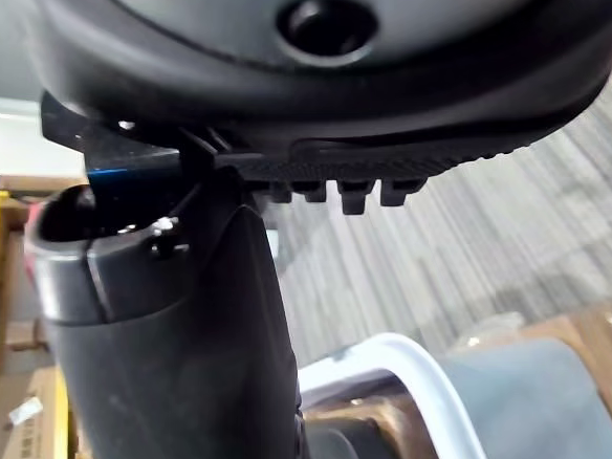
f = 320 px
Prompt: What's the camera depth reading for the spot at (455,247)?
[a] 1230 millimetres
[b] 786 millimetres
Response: b

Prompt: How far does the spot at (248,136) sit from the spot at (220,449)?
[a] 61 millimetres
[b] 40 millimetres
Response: a

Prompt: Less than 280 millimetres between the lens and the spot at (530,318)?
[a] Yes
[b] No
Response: b

